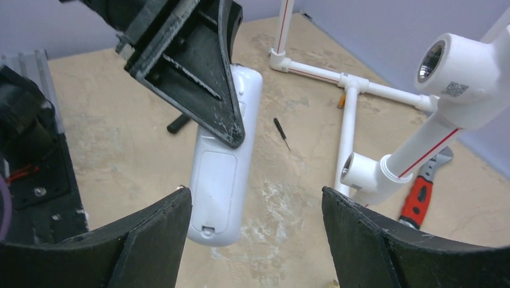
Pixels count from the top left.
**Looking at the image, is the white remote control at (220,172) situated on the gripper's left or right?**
left

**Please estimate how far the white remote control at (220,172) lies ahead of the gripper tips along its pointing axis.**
about 3.7cm

